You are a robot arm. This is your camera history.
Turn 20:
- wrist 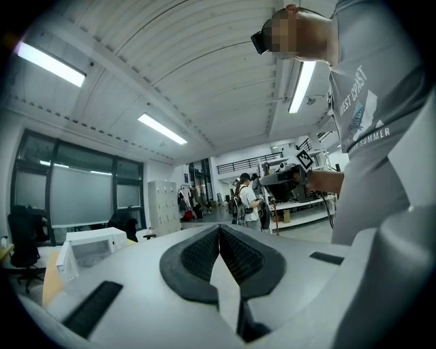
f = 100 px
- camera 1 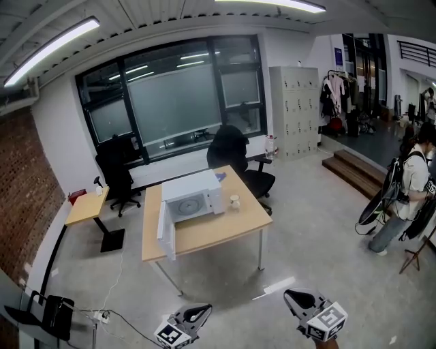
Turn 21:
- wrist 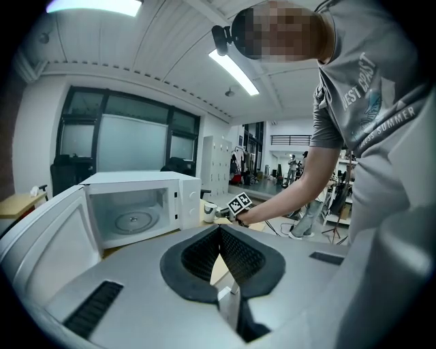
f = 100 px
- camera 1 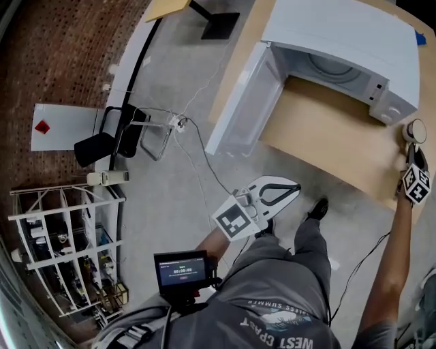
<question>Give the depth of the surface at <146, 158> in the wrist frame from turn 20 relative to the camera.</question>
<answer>Approximately 309 cm</answer>
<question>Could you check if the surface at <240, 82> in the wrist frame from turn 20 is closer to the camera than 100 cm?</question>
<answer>No</answer>
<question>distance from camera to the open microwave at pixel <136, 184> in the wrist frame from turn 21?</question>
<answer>Approximately 29 cm</answer>
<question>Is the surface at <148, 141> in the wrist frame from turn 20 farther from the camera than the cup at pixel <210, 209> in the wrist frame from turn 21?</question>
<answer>Yes</answer>
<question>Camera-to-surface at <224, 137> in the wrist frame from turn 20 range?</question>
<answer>Approximately 325 cm</answer>
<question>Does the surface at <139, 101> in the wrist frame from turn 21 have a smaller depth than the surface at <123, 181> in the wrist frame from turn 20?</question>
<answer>Yes</answer>
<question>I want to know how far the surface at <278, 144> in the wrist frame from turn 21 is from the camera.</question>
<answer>Approximately 540 cm</answer>
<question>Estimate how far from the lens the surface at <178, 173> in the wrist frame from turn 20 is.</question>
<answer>Approximately 461 cm</answer>
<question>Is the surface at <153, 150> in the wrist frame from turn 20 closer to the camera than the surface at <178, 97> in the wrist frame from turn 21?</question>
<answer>No</answer>
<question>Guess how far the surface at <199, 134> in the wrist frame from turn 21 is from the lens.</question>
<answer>Approximately 317 cm</answer>
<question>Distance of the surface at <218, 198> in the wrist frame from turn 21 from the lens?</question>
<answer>Approximately 313 cm</answer>
